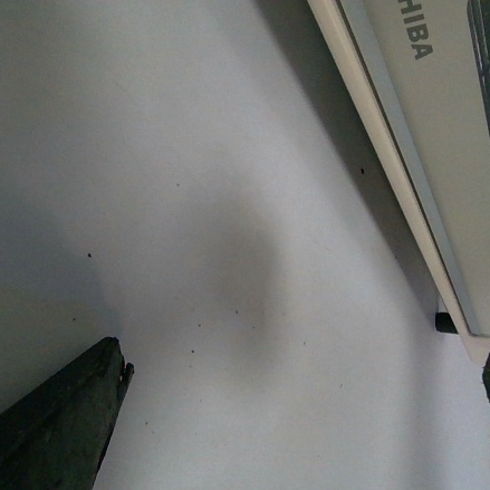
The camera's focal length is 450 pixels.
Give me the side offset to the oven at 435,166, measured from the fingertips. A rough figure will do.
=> From here, 6 cm right.
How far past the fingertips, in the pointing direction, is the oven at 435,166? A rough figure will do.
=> Approx. 10 cm.
